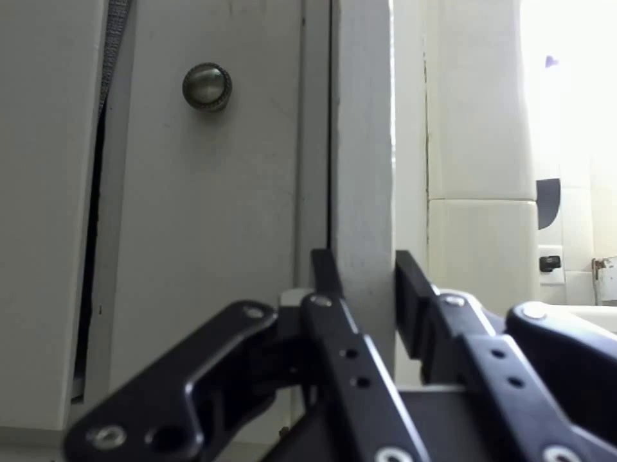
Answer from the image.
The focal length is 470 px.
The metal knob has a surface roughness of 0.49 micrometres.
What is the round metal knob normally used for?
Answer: It is used to pull a door or drawer open and push it shut.
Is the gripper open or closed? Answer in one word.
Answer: Open
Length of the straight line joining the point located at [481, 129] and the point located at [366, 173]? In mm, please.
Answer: roughly 186 mm
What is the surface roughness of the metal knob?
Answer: The metal knob's surface roughness is 0.49 micrometres.
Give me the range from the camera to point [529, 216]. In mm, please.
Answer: roughly 315 mm
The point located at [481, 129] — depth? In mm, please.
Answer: roughly 323 mm
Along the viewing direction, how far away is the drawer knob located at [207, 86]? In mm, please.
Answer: roughly 216 mm
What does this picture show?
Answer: A black robotic gripper is in front of pale cabinet panels with a round metal knob, with a bright tiled area to the right.
